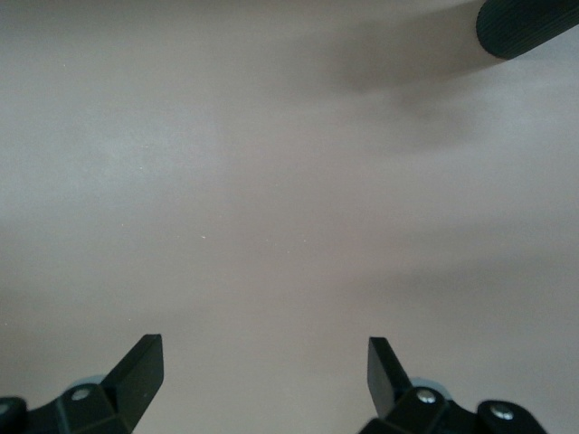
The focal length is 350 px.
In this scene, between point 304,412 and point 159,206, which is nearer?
point 159,206

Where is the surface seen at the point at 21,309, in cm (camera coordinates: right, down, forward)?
(-45.2, 15.3, 57.9)

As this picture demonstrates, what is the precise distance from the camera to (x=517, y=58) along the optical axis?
1.664 feet

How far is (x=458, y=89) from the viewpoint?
515 mm

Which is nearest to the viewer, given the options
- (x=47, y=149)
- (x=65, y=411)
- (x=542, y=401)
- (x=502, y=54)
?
(x=65, y=411)

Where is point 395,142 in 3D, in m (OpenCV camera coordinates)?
(0.157, -0.115, 0.528)

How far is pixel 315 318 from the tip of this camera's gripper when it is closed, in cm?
42.1

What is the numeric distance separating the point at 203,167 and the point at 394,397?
0.479 meters

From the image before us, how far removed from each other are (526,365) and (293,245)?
43.5 cm

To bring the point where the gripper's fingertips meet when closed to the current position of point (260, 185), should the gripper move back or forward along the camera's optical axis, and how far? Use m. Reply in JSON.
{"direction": "forward", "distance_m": 0.378}

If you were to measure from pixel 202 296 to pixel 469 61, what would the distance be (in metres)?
0.543

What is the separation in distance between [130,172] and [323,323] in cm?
38.9

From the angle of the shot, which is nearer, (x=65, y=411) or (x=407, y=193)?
(x=65, y=411)

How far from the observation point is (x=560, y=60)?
0.506 m

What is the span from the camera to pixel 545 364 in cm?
57.1

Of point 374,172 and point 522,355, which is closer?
point 374,172

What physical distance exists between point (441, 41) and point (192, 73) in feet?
1.215

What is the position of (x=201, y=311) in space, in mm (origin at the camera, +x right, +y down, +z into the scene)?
(-148, 153, 572)

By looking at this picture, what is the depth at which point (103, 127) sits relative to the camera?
0.535 m

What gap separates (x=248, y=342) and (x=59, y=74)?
0.510m

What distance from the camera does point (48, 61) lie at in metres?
0.523

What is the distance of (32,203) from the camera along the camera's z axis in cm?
55.4

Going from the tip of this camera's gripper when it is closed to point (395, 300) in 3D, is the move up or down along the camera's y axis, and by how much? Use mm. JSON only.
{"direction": "down", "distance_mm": 73}

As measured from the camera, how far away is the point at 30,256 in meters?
0.566

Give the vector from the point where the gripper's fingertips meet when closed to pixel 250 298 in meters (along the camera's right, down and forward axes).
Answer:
(-0.057, 0.071, 0.403)

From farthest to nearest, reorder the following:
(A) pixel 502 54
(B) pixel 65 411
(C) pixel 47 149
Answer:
(C) pixel 47 149, (A) pixel 502 54, (B) pixel 65 411

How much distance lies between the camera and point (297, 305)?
56.7 centimetres
